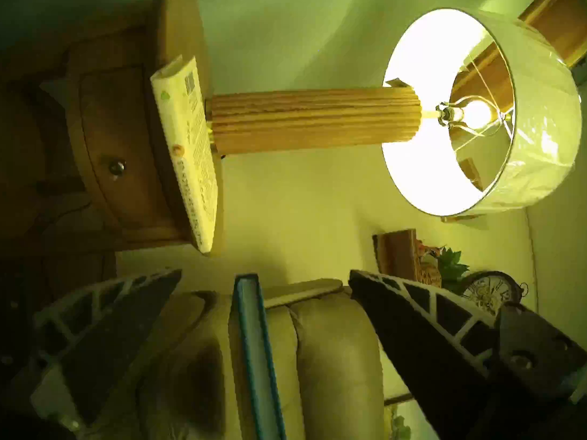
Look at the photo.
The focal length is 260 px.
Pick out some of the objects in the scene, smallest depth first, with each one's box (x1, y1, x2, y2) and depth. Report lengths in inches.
white book: [151, 56, 218, 253]; 8.0 in
green potted plant: [436, 247, 469, 295]; 45.3 in
round wall clock: [460, 271, 527, 315]; 48.7 in

